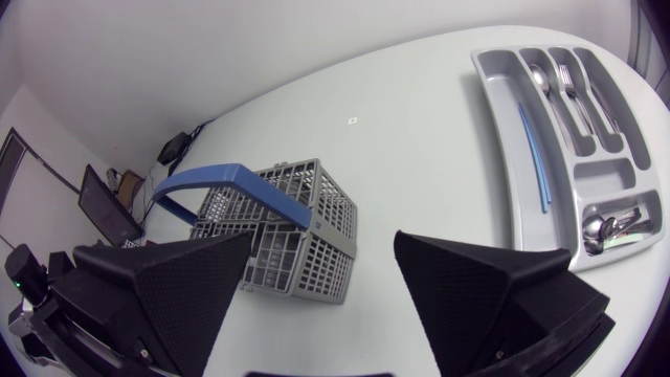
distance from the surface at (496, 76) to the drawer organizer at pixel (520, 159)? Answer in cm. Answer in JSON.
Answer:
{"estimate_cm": 18.3}
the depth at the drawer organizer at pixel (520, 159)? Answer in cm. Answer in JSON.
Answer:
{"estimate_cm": 24.0}
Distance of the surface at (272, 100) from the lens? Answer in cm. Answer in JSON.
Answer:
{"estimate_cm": 70.9}
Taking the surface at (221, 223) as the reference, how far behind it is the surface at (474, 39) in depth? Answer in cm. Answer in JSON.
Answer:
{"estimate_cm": 11.4}
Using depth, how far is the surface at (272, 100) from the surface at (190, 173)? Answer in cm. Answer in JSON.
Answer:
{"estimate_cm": 57.2}
